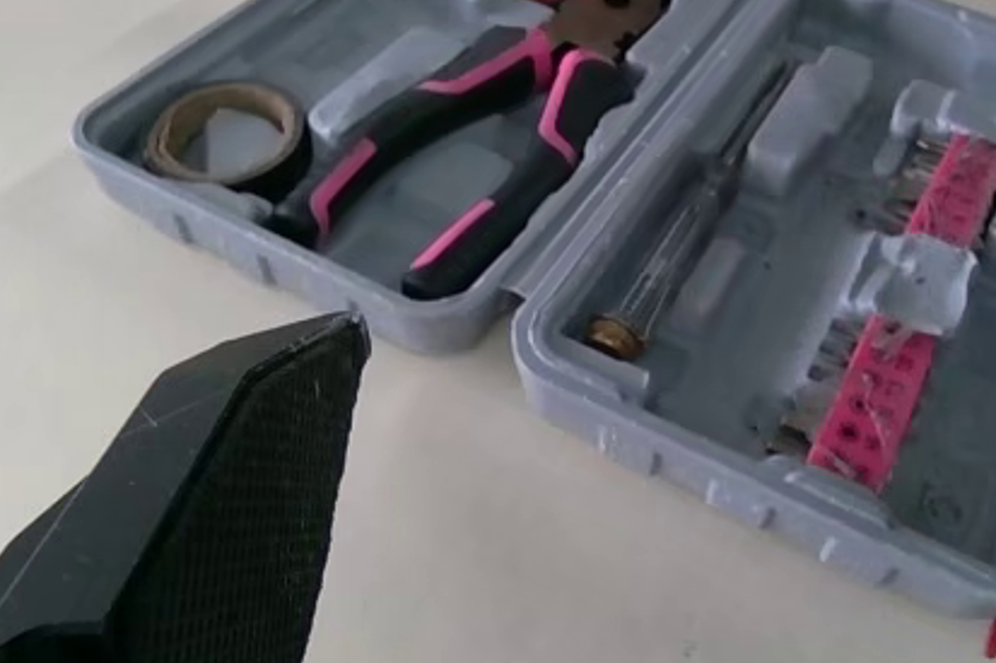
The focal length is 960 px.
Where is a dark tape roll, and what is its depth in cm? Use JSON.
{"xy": [273, 177], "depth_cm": 24.2}
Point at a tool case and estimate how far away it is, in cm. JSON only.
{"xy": [343, 30], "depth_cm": 29.4}
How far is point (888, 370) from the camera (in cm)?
21.1
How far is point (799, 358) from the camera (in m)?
0.227
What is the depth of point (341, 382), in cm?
9.3
